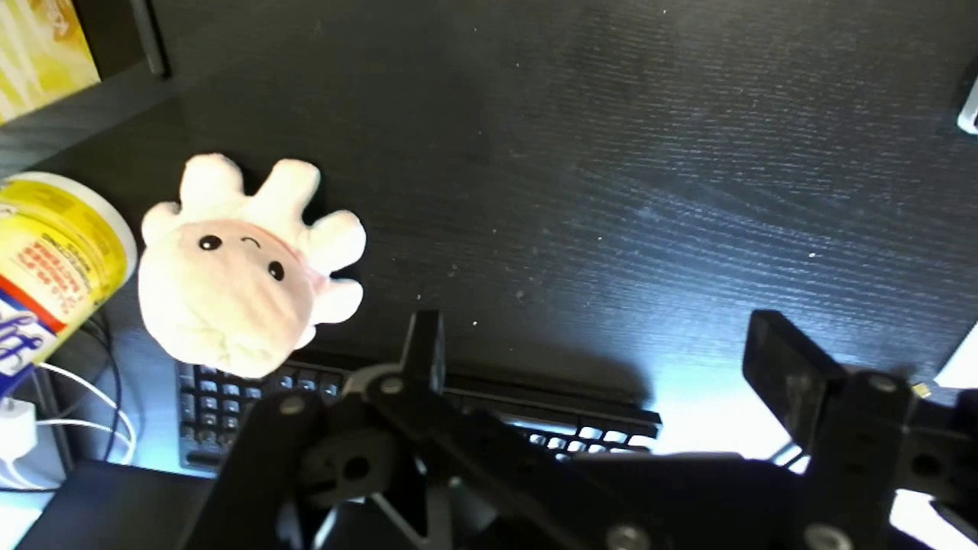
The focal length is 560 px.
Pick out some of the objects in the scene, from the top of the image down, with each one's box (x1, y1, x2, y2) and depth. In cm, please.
1. yellow paper box: [0, 0, 99, 125], 33.1 cm
2. pink octopus plush toy: [138, 154, 366, 378], 35.5 cm
3. yellow plastic canister: [0, 172, 138, 377], 37.9 cm
4. black keyboard: [176, 357, 662, 471], 50.1 cm
5. white power adapter: [0, 398, 37, 463], 52.6 cm

